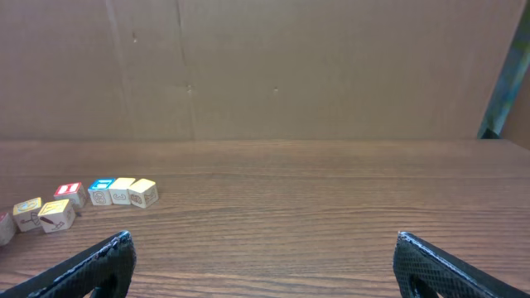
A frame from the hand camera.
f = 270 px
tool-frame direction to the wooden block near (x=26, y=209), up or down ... Down
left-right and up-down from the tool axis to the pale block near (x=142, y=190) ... Left by 17.9 cm, down by 15.2 cm
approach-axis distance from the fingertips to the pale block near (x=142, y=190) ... 26.2 cm
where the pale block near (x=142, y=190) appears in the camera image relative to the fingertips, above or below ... Above
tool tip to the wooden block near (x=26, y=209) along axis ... 21.7 cm
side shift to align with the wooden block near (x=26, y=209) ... Left by 31.9 cm
